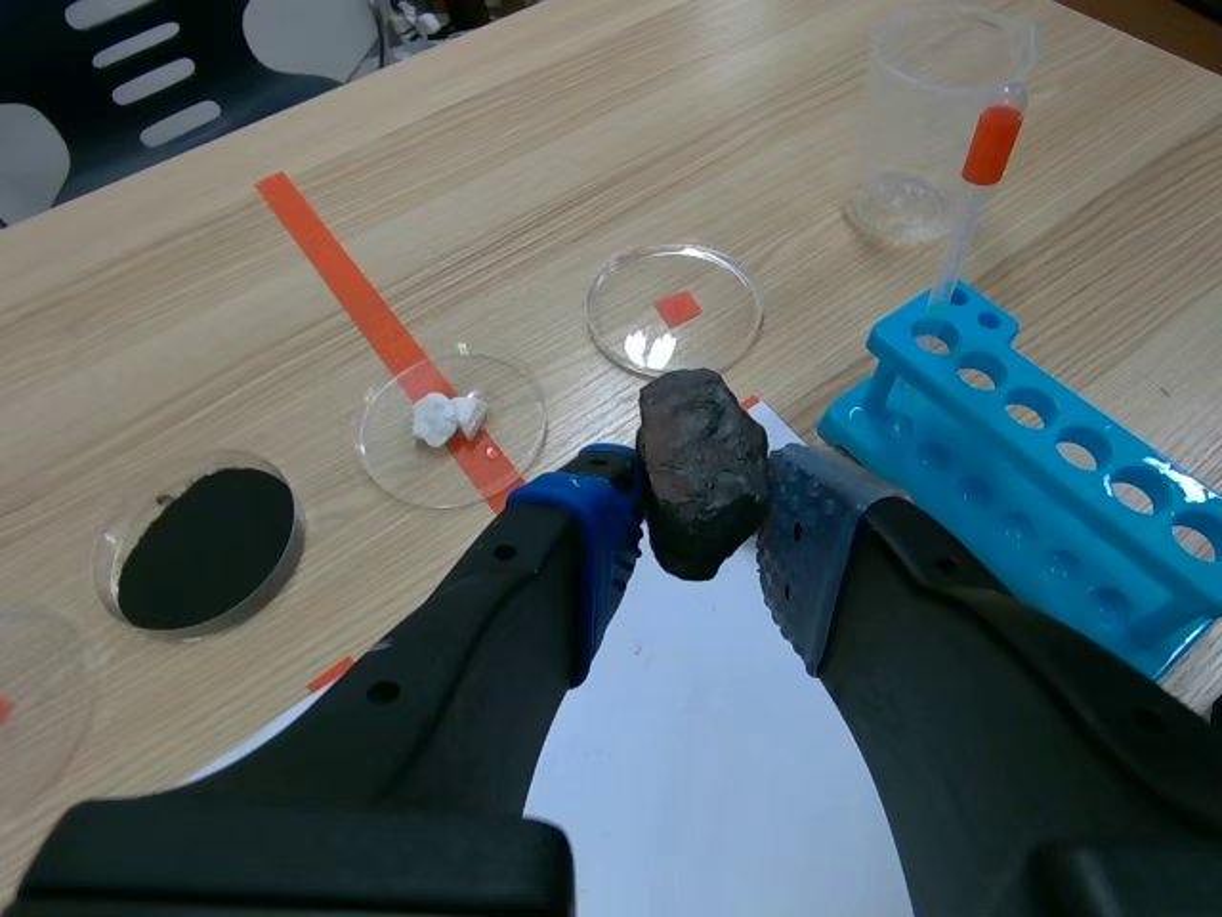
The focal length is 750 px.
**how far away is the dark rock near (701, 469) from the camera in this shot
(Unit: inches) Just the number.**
5.5

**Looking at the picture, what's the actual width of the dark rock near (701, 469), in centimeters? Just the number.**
2.4

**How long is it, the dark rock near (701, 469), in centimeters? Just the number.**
4.0

